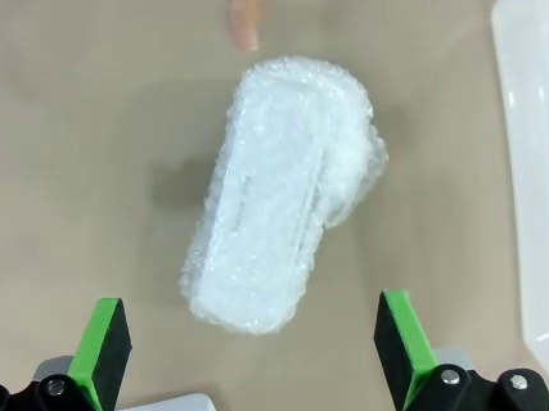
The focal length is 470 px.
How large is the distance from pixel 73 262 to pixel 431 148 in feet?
0.885

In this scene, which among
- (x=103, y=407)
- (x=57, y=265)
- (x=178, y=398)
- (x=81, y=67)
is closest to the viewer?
(x=103, y=407)

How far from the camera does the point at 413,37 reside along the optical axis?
30.6cm

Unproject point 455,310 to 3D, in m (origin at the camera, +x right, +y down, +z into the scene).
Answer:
(0.145, 0.084, 0.350)

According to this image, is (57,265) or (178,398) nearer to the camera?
(57,265)

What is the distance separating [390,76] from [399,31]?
0.033 m

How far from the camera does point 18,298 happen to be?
0.318 metres

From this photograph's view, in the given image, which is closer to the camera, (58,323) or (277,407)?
(58,323)

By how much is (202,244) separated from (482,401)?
0.189 m

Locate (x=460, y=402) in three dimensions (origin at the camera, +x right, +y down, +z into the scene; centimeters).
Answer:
(4.1, 4.3, 9.1)

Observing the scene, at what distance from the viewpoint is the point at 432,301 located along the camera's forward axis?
0.346m

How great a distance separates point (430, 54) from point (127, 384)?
33.6 centimetres

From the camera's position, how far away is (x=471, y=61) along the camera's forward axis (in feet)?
1.025

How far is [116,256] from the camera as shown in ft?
1.044

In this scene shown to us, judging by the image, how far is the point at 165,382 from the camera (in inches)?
13.42

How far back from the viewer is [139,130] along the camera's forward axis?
0.303 metres

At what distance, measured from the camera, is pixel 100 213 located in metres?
0.312

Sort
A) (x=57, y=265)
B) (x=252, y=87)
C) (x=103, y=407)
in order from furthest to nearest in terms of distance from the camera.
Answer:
1. (x=57, y=265)
2. (x=252, y=87)
3. (x=103, y=407)

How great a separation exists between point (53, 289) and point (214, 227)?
160 mm

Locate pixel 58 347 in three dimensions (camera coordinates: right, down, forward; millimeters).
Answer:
(-166, 113, 329)

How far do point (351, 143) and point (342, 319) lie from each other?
156 millimetres

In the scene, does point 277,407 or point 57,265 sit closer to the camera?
point 57,265

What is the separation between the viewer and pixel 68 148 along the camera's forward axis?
301 millimetres
